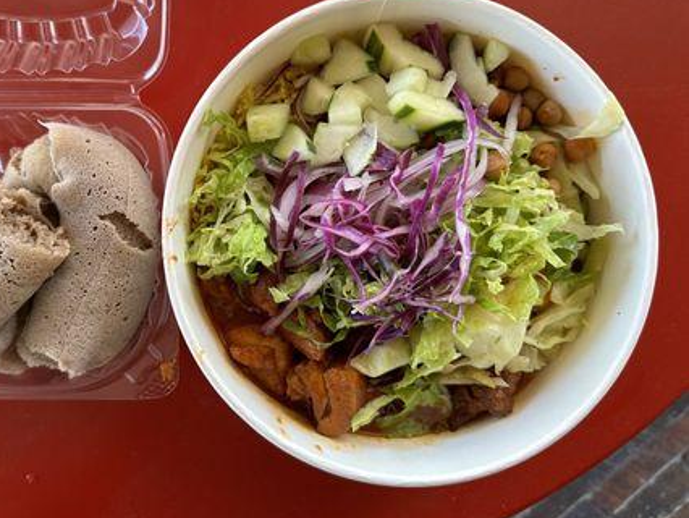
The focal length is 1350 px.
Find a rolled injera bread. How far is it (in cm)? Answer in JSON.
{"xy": [94, 254], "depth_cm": 51.6}
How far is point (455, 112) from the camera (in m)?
0.50
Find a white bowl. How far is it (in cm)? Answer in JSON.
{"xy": [555, 381], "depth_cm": 51.3}
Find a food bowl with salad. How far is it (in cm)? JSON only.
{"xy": [411, 235], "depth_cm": 49.4}
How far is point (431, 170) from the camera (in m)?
0.49
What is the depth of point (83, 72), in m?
0.55
